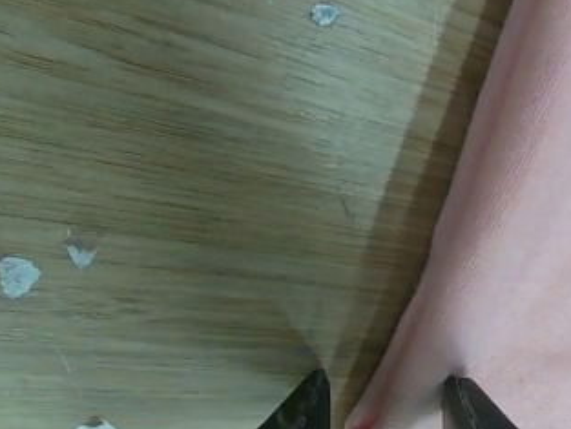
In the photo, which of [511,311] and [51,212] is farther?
[511,311]

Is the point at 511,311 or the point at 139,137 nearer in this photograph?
the point at 139,137

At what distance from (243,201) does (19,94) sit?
3.6 cm

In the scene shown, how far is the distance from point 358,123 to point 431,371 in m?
0.054

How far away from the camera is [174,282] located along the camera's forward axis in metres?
0.127

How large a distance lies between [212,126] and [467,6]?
0.045 m

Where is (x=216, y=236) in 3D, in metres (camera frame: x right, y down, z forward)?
(-0.011, 0.004, 0.125)

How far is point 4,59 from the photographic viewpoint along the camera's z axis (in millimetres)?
103

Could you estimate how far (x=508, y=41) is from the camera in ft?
0.385

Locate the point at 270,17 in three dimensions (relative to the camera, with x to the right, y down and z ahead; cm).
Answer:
(-0.2, -2.8, 11.0)

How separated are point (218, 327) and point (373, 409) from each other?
0.039m

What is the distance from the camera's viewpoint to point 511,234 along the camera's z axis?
128 millimetres

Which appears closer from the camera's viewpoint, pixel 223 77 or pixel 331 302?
pixel 223 77

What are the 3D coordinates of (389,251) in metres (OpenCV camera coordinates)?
(0.020, 0.007, 0.137)

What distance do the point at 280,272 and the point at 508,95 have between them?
5.1cm

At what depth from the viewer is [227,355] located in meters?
0.138

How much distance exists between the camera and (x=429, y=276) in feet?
0.448

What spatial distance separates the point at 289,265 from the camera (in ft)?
0.434

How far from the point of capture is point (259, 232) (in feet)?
0.417

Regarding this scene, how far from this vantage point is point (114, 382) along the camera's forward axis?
0.134m
